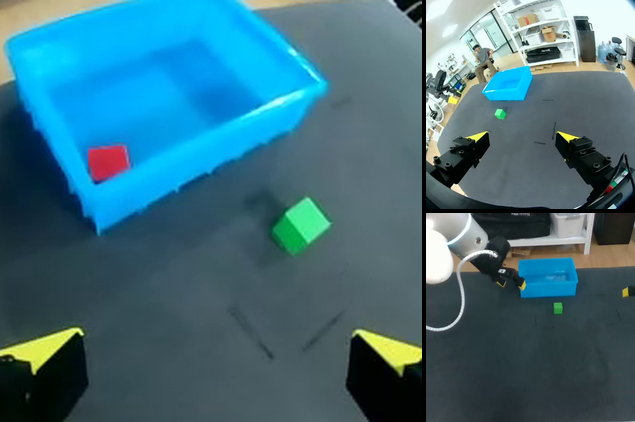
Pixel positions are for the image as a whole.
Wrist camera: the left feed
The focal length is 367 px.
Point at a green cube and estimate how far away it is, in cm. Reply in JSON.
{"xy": [299, 228], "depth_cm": 27.4}
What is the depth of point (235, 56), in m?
0.363
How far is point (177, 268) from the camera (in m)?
0.267
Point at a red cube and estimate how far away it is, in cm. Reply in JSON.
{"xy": [108, 160], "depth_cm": 25.3}
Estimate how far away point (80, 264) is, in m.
0.249
